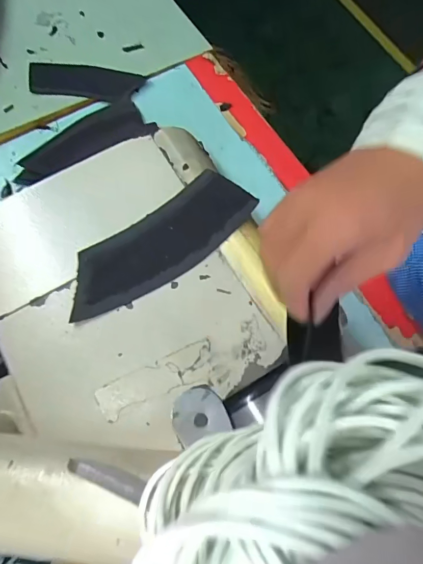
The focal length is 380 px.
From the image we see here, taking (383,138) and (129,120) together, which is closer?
(383,138)

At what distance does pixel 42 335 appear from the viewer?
0.269 meters

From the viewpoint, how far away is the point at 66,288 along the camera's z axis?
28.2 cm

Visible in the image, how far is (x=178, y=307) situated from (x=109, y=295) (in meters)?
0.051

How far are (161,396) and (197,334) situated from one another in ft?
0.159

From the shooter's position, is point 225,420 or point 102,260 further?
point 102,260

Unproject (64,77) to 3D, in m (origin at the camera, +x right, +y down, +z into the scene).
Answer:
(-0.202, -0.281, 0.523)

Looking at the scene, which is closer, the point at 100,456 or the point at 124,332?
the point at 100,456

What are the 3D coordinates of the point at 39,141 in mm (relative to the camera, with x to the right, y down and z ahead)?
(-230, -188, 508)

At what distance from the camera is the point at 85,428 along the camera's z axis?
249mm

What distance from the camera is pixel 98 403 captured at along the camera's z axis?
255 mm

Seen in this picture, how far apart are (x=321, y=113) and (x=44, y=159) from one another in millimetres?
1278

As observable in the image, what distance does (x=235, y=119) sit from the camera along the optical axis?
50.7cm

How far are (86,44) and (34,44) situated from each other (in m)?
0.074

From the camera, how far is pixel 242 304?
27.7cm

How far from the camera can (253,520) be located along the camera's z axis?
2.08 inches

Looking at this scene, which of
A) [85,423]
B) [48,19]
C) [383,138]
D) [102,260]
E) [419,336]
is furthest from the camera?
[48,19]

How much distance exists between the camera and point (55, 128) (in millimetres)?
510

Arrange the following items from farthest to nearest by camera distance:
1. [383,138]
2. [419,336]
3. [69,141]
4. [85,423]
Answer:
1. [69,141]
2. [419,336]
3. [85,423]
4. [383,138]

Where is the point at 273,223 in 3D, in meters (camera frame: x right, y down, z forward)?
(0.039, -0.037, 0.240)

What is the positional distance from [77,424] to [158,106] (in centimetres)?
42.2

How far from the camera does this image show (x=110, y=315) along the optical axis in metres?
0.274

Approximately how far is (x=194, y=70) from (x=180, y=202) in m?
0.337
